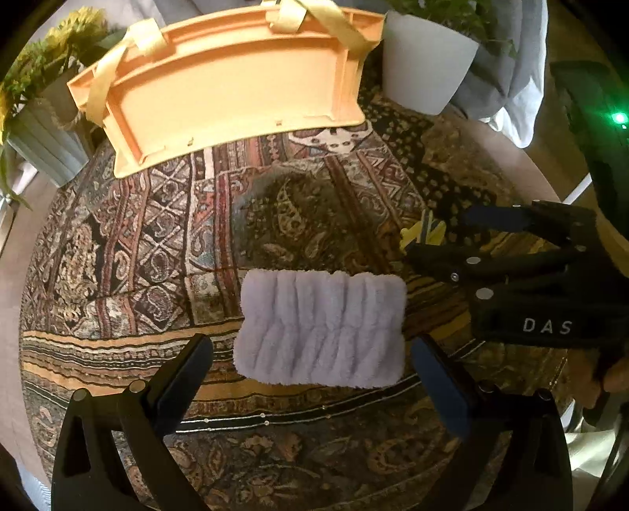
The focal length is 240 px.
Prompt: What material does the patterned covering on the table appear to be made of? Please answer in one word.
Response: Fabric

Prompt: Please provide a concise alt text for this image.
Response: Black grippers surround a table on which several household items rest.

Prompt: In the actual world, the patterned rug located at 157,252 is how far from the spot at 433,429?
Response: Approximately 24.2 cm

Prompt: Judge whether the patterned rug located at 157,252 lies more than 37 cm away from the camera. Write 1 for yes and 0 for no.
Response: 0

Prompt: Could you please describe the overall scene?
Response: A round surface covered with an ornate dark cloth holds a soft, pale lavender, gathered band at its centre and a light orange tray with ribbon-like handles behind it. Potted plants stand towards the back on either side. Black gripper jaws extend in from the bottom, and another black device marked "DAS" reaches in from the right.

